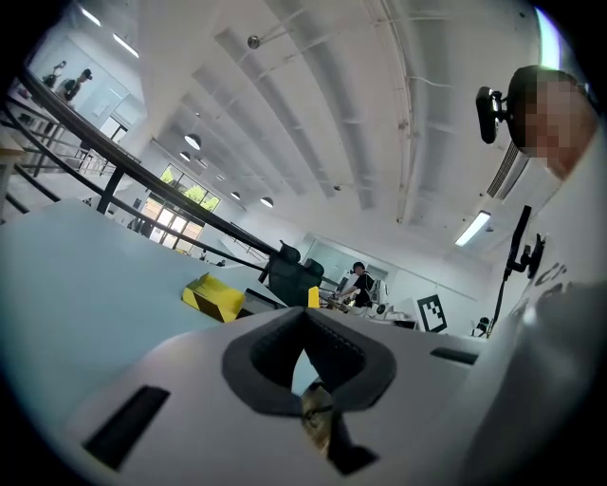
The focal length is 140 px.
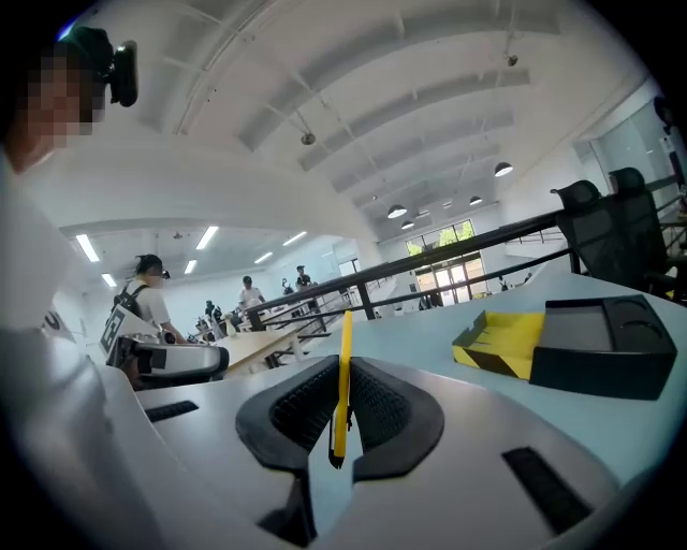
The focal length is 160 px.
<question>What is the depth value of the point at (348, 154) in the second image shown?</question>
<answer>about 342 cm</answer>
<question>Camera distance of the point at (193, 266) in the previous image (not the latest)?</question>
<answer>about 65 cm</answer>
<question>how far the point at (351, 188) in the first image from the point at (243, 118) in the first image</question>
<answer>about 394 cm</answer>
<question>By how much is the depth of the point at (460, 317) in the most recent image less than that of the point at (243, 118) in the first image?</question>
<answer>268 cm</answer>
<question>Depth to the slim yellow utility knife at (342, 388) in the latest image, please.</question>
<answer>about 10 cm</answer>
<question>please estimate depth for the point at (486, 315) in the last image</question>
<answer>about 39 cm</answer>
